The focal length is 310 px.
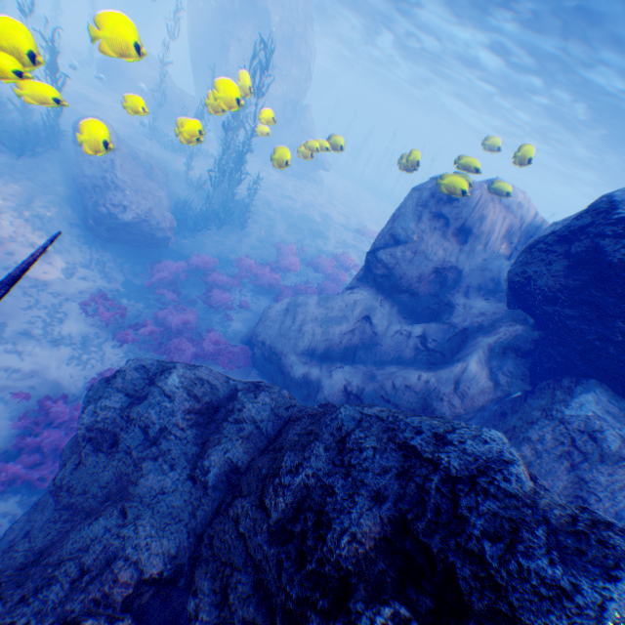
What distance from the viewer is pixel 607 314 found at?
4.90 meters

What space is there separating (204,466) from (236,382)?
1.73 m

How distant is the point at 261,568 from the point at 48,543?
2860 millimetres

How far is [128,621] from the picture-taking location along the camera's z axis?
8.95 feet

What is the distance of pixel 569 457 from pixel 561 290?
2.81 meters

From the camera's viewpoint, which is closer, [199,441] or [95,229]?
[199,441]

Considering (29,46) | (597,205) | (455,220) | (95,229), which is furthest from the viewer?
(95,229)

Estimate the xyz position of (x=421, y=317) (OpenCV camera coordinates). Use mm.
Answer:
(3286, 162, 9430)

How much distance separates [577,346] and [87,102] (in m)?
29.4

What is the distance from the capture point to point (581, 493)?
14.3ft

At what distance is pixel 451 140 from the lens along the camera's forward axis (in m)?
69.5

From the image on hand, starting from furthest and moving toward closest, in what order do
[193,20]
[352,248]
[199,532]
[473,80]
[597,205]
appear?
1. [193,20]
2. [473,80]
3. [352,248]
4. [597,205]
5. [199,532]

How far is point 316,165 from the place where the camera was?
29.2 meters

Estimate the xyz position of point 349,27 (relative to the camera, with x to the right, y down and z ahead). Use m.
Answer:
(3.29, -25.55, 28.05)

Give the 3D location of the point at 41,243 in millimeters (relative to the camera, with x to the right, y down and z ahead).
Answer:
(-9085, -2308, 10477)

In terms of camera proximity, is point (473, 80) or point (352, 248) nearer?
point (352, 248)

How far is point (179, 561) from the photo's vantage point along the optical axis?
9.85 feet

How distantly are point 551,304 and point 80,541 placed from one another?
776 centimetres

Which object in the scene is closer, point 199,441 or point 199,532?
point 199,532

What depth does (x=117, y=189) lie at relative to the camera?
12359 millimetres

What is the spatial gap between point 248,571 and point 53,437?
695 centimetres

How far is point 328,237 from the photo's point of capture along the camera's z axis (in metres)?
21.0

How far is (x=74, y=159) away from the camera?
14.1 m
